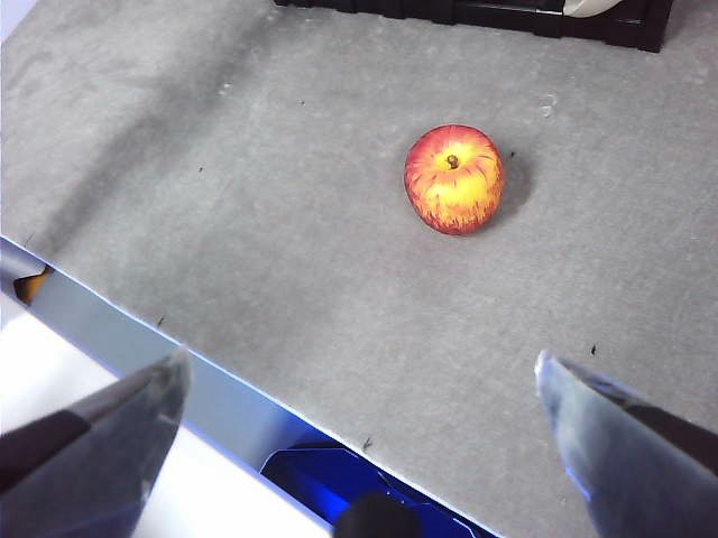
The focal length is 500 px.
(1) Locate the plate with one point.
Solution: I can't tell, because I don't see any plate.
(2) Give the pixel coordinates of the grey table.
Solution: (281, 223)
